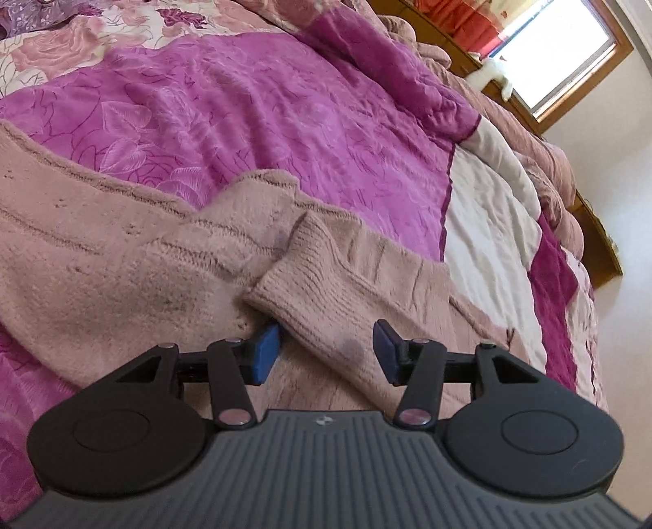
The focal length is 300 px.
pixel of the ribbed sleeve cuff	x=310, y=293
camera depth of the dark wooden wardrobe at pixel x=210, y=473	Not in frame
